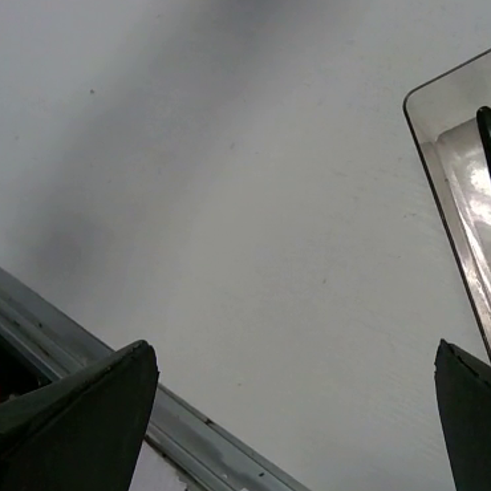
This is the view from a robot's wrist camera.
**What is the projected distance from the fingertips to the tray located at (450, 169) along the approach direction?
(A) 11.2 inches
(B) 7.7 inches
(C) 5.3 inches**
B

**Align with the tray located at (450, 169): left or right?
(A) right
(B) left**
A

